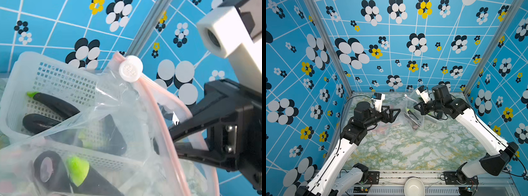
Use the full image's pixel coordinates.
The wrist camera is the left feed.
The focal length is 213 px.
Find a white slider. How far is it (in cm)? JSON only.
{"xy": [130, 68], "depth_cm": 15.1}
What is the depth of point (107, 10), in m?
0.70
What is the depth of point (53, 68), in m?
0.58
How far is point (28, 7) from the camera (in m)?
0.54
